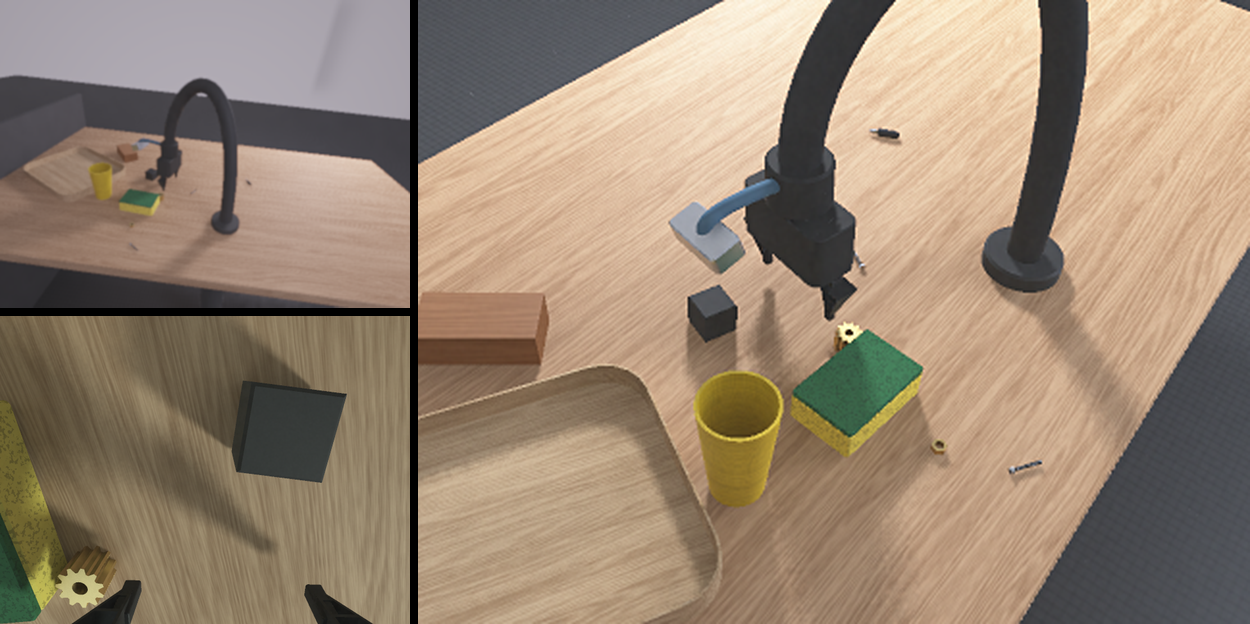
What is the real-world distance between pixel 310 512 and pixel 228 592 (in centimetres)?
7.4

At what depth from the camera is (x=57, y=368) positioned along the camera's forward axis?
0.134 m

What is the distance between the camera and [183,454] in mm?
146

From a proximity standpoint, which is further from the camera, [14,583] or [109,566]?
[109,566]

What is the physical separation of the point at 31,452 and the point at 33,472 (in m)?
0.011

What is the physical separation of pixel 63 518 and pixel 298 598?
15.5 centimetres

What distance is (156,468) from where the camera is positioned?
0.149 m

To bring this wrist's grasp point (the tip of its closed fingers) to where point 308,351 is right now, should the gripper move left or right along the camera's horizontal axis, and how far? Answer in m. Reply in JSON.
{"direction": "right", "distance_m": 0.039}

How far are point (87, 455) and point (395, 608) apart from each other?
213 mm

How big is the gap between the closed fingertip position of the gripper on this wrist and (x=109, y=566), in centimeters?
6.9

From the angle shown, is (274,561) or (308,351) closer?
(308,351)

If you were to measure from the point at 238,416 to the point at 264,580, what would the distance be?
106mm

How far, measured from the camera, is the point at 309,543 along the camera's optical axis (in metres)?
0.161

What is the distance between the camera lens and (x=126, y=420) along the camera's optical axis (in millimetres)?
141

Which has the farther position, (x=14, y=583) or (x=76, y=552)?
(x=76, y=552)

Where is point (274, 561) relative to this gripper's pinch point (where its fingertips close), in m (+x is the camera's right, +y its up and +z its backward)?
(0.033, 0.011, -0.013)

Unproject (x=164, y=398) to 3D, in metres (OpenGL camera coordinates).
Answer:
(-0.021, 0.036, -0.137)

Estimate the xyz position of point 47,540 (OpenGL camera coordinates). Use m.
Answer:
(-0.090, -0.040, -0.154)

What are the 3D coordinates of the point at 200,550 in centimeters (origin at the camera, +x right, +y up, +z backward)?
(-0.3, -4.9, -16.5)

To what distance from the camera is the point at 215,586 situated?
0.174 m

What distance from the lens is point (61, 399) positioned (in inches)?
5.45

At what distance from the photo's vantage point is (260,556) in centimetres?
16.5

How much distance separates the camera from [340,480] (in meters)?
0.147

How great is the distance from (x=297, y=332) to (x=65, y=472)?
0.140m
